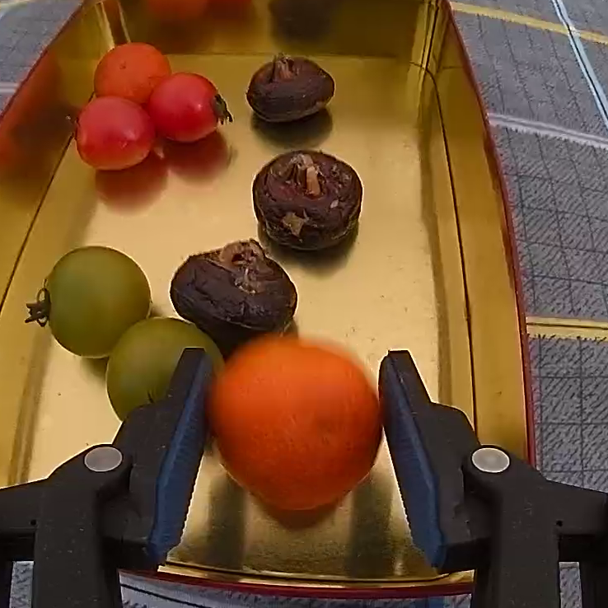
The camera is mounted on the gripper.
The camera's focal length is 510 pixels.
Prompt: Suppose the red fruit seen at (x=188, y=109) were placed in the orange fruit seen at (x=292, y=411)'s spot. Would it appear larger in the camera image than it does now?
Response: yes

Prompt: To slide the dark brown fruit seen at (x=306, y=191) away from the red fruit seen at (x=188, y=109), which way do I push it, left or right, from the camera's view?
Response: right

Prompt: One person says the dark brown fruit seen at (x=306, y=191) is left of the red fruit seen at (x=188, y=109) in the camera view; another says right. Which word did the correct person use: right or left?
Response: right

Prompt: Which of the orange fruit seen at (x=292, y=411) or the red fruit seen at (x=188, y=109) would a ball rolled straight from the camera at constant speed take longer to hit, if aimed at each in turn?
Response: the red fruit

